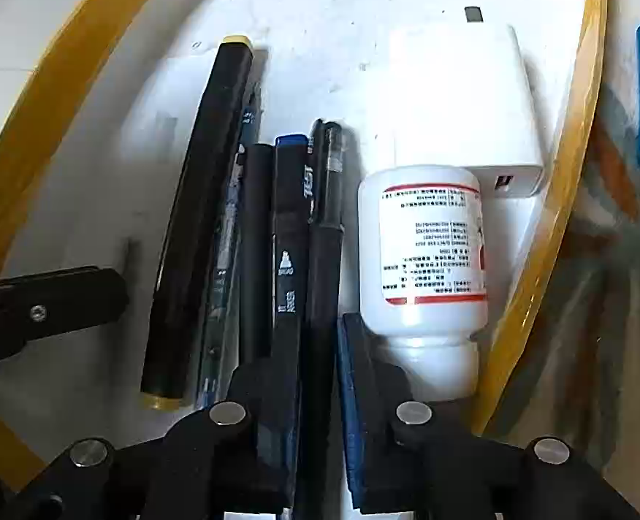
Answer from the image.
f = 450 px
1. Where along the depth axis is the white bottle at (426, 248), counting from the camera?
11.0 cm
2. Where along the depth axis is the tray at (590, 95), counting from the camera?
10.6 cm
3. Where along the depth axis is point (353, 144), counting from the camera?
15.9 cm
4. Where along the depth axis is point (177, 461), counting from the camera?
6.6 cm
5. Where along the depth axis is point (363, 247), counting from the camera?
12.2 cm
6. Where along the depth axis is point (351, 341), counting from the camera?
11.0 cm
